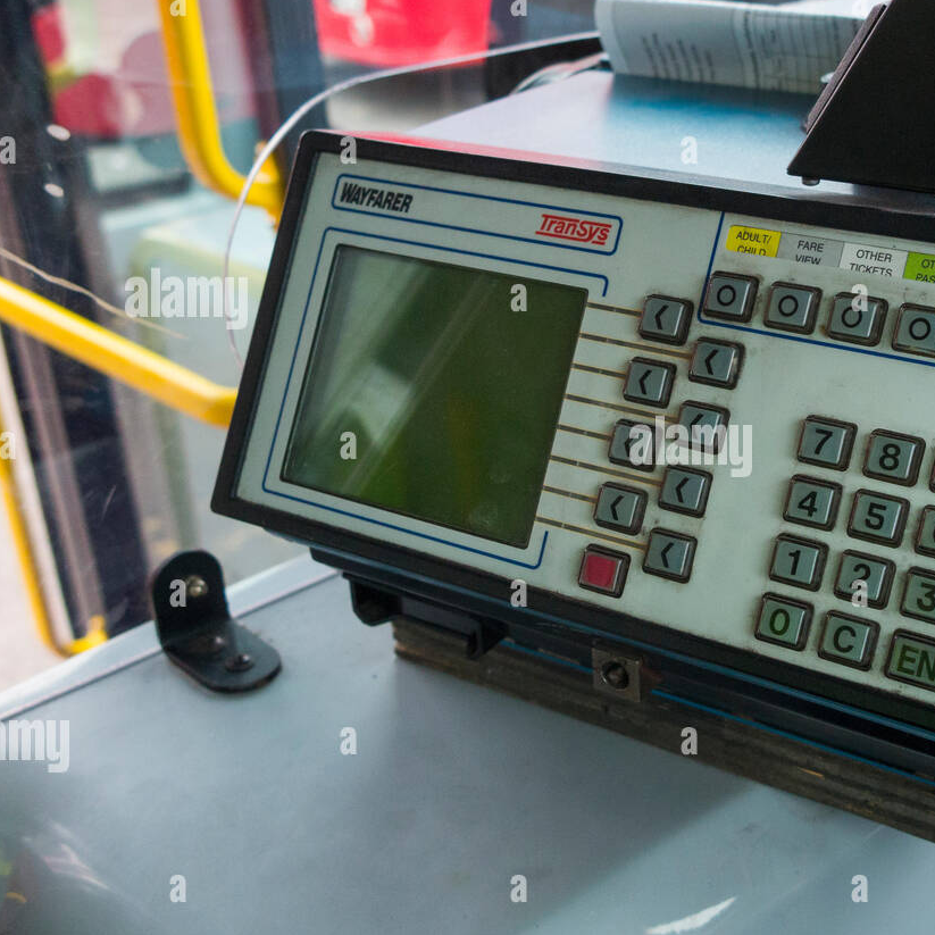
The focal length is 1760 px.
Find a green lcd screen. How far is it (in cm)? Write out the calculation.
Location: (435, 390)
Edge pixels: (282, 473), (586, 299)
Apparent size = sqrt((586 - 282)^2 + (473 - 299)^2) = 350 px
True size ≈ 10.2 cm
Distance = focal length * true size / apparent size = 1760 * 10.2 / 350 = 51.3 cm
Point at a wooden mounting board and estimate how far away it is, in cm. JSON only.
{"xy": [814, 760], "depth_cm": 52.6}
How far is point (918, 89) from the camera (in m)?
0.460
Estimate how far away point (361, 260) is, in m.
0.523
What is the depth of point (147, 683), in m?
0.576
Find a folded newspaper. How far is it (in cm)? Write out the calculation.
Location: (733, 39)
Edge pixels: (600, 39), (853, 39)
Apparent size = 853 - 600 = 253 px
True size ≈ 8.7 cm
Distance = focal length * true size / apparent size = 1760 * 8.7 / 253 = 60.5 cm
